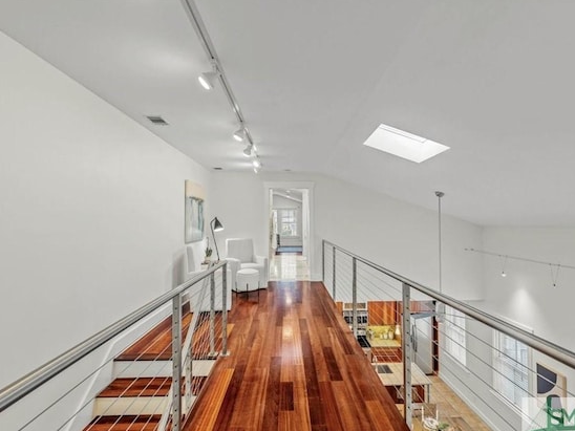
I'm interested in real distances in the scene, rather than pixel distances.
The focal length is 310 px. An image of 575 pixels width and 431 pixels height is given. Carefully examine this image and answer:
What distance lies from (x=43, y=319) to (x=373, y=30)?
111 inches

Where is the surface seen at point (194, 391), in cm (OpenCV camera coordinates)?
(-81, 154, 275)

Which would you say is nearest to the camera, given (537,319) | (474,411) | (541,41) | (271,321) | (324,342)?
(541,41)

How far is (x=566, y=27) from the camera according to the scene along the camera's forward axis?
1434 millimetres

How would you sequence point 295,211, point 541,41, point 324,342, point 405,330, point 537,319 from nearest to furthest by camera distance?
point 541,41
point 405,330
point 324,342
point 537,319
point 295,211

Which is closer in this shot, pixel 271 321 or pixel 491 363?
pixel 271 321

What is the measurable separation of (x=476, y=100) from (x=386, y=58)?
74 cm

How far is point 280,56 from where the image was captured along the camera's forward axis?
2053 mm

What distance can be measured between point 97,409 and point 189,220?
113 inches

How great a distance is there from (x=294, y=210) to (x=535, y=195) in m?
11.5

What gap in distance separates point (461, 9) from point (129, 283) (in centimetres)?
360

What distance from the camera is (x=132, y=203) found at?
11.4ft

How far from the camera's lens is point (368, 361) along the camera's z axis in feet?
9.16

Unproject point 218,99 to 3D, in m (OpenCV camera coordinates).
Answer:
(-0.60, -1.03, 2.80)

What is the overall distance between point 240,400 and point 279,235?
12.7 metres

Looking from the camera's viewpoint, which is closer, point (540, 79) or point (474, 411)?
point (540, 79)

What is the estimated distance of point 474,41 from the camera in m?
1.70

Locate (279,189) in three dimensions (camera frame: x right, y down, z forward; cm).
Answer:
(-17, -57, 687)

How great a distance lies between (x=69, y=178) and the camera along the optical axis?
8.13 feet

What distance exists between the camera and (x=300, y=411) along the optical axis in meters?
2.11

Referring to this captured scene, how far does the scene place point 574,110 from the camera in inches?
74.6

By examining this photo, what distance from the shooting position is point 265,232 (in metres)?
6.69

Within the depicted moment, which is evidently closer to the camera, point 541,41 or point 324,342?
point 541,41
